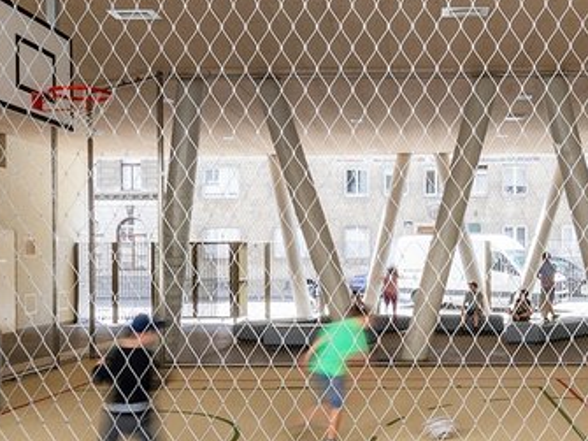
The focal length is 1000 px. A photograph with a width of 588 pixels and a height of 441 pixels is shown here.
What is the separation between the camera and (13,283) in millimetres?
14958

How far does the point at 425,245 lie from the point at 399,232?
106 cm

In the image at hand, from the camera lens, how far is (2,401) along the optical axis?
9.38 m

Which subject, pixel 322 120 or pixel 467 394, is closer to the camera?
pixel 467 394

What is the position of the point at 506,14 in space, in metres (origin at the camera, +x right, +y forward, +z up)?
(1.77, 8.08, 1.71)

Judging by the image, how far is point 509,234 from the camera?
28977 mm

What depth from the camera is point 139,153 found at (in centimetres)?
1926

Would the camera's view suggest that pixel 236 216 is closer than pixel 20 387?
No

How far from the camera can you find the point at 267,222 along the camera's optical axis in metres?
27.2

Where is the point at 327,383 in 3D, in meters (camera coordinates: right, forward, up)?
(0.23, 6.87, -1.08)

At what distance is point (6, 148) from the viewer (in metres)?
15.2

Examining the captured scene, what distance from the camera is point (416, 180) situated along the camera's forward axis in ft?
90.1

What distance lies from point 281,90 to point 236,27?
133 inches

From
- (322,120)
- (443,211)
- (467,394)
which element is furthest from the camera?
(322,120)

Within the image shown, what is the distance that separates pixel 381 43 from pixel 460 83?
2.81 meters

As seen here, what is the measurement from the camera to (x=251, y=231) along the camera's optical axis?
28.4 m

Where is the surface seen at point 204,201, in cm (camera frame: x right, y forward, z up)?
(-226, 2587, 54)

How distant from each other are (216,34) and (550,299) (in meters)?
7.34

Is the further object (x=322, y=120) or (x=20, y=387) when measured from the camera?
(x=322, y=120)

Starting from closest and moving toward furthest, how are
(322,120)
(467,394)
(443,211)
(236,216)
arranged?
1. (467,394)
2. (443,211)
3. (322,120)
4. (236,216)

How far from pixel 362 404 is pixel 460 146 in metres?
3.90

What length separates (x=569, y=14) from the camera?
26.3 ft

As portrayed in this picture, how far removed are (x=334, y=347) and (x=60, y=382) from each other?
5331 millimetres
